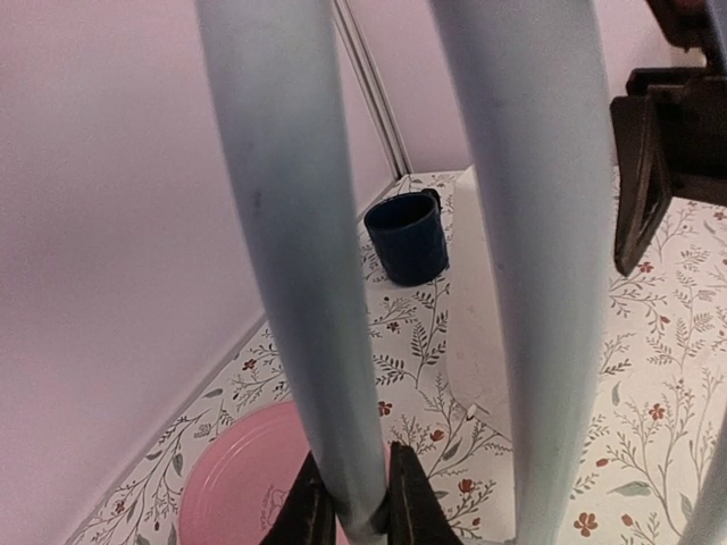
What's the depth of the spot at (665, 276) in this frame, in inches? Approx. 12.6 inches
Estimate the camera's range to the spot at (190, 228). Use inches. Approx. 17.9 inches
How far are the spot at (433, 61) and the spot at (620, 186) from each other, in inches? Approx. 23.9 inches
Taking depth into account, what's the distance between the spot at (665, 276) and the spot at (70, 181), in inches? Approx. 25.2 inches
Which of the two, the spot at (70, 181) or the spot at (620, 186), is further from the camera? The spot at (70, 181)
I'd like the distance from the camera to the spot at (406, 281). Use inches. Approx. 18.4 inches
How much distance lies between the spot at (406, 281) and the spot at (190, 228), point to point, in inches? Approx. 10.9 inches
For this image, determine the depth of the spot at (433, 61). Use inches. Approx. 24.9 inches
